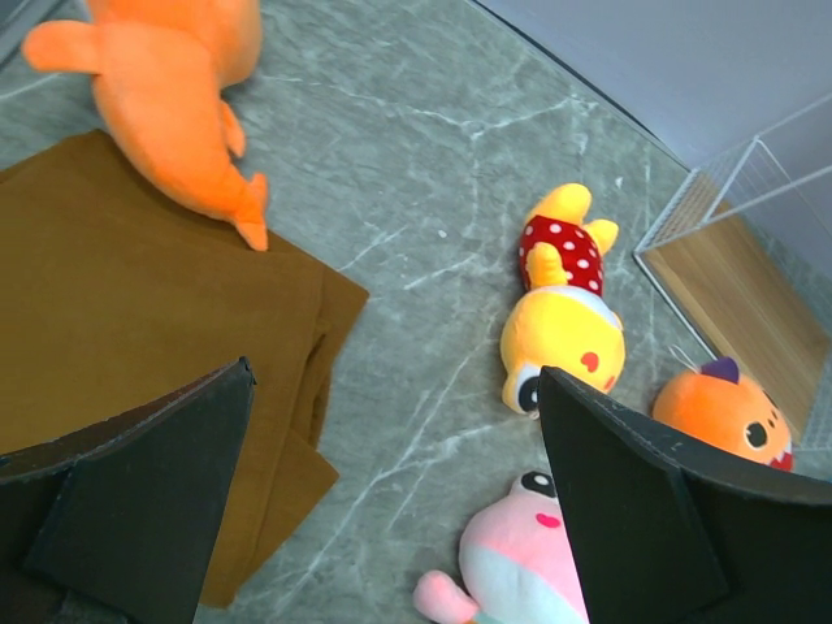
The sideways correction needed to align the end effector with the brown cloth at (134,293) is 0.144 m left.
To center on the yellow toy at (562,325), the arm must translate right.
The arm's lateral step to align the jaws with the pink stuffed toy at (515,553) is 0.072 m right.
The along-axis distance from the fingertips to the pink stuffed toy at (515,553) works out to 0.011 m.
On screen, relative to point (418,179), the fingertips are lower.
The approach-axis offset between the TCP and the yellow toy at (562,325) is 0.151 m.
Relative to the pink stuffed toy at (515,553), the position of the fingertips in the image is higher.
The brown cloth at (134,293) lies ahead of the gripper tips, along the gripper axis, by 0.096 m.
